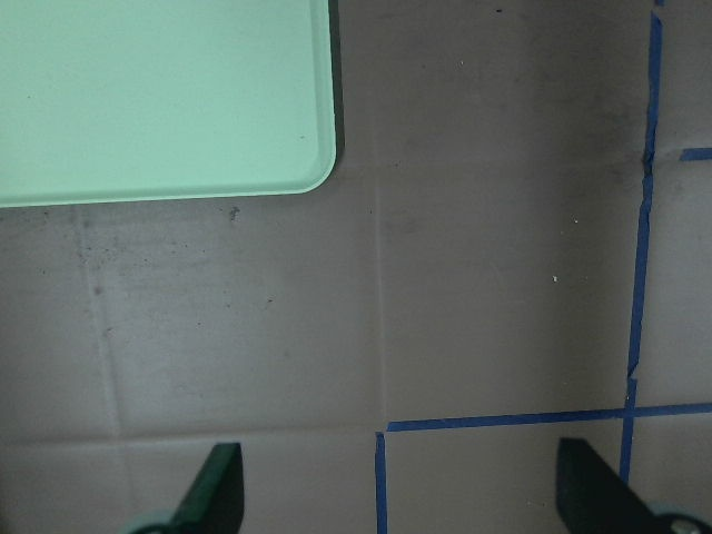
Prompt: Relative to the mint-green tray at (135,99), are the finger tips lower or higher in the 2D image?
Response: Lower

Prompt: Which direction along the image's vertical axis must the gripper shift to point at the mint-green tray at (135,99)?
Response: Up

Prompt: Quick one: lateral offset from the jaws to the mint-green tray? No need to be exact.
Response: 191 millimetres to the left

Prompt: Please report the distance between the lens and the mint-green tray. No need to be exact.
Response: 409 millimetres

